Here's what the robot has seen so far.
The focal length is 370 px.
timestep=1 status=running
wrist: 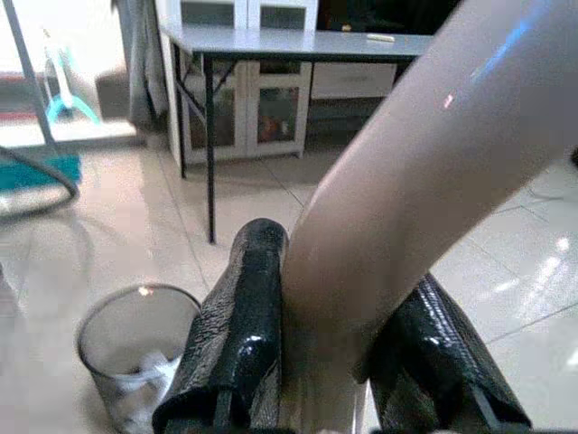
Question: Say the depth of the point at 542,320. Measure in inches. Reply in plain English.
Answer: Around 41.5 inches.

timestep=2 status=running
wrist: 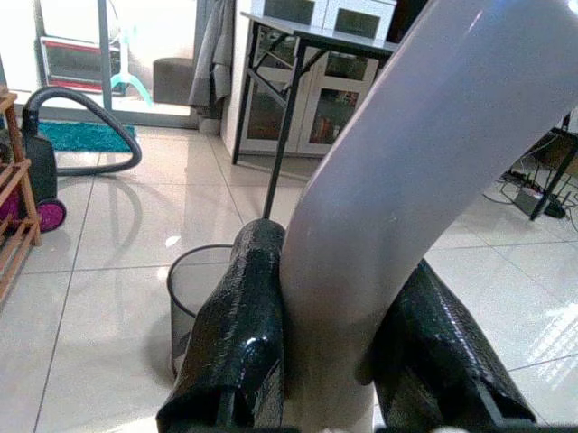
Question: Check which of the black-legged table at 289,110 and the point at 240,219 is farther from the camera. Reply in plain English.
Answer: The point at 240,219 is deeper.

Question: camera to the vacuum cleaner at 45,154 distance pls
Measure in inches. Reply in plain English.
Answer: The camera is 40.5 inches from the vacuum cleaner at 45,154.

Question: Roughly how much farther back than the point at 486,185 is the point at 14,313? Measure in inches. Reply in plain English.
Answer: Something like 30.1 inches.

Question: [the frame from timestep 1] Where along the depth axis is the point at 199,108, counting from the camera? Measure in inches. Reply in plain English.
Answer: Depth: 47.5 inches.

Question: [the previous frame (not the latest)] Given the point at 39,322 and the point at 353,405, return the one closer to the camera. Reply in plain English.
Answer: The point at 353,405 is closer.

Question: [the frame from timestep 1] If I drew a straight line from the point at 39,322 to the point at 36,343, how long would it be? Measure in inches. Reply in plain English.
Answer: approx 2.5 inches

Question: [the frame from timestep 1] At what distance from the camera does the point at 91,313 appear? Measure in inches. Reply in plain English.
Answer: Estimated at 28.2 inches.

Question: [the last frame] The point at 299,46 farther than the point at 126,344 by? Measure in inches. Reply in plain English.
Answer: Roughly 8.5 inches.

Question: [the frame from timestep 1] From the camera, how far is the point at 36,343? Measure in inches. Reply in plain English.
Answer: I'd estimate 35.9 inches.

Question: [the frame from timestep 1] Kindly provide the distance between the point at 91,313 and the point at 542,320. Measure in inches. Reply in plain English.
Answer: About 46.1 inches, straight-line.

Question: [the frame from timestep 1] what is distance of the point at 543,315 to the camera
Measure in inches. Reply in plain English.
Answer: Estimated at 42.0 inches.

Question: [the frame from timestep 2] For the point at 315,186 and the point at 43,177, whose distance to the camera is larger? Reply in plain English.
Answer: The point at 43,177 is the more distant one.

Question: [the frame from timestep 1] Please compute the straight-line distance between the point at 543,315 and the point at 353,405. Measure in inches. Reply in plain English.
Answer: About 49.5 inches.

